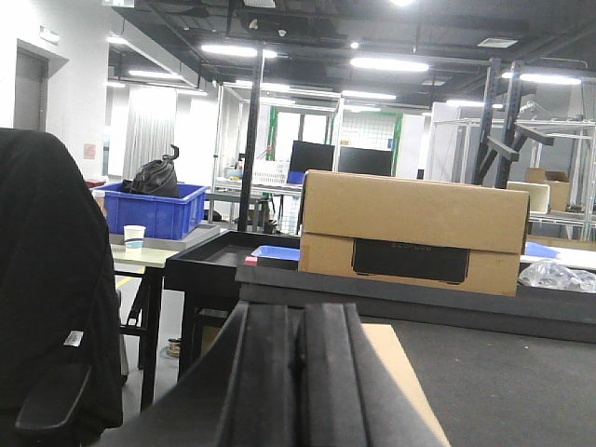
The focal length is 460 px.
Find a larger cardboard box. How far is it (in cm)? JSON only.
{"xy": [384, 228], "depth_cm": 98.1}
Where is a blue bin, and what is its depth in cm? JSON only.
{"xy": [169, 218], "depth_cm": 166.4}
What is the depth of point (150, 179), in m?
1.70
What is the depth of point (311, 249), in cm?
99.7
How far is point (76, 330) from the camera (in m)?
0.95
